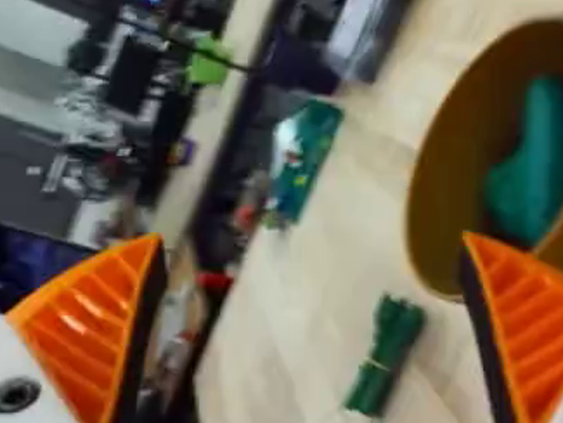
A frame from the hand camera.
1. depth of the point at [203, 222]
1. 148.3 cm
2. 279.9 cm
1. 148.3 cm
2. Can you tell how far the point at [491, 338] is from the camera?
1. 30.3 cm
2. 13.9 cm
2. 13.9 cm
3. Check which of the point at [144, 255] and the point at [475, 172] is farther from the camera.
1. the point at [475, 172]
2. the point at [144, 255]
1. the point at [475, 172]
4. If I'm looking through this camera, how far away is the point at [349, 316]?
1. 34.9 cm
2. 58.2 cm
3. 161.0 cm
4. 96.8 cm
2. 58.2 cm
